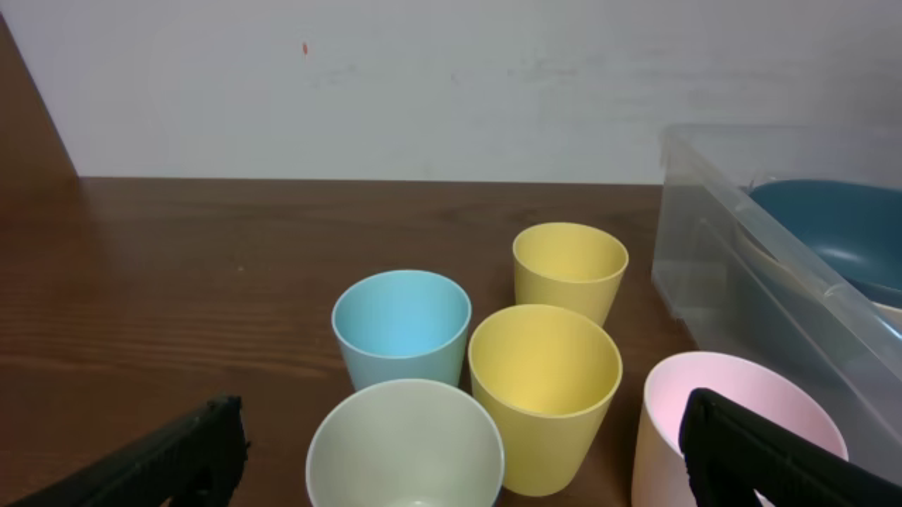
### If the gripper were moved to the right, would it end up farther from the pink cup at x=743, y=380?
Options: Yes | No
No

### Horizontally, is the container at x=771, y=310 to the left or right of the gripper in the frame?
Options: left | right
right

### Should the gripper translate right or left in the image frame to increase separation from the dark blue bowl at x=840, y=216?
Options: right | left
left

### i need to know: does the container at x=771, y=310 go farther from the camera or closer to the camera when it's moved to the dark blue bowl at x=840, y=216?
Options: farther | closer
farther

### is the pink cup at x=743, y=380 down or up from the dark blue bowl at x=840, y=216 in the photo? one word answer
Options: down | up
down

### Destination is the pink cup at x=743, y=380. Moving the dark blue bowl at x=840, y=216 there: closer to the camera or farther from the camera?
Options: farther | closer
closer

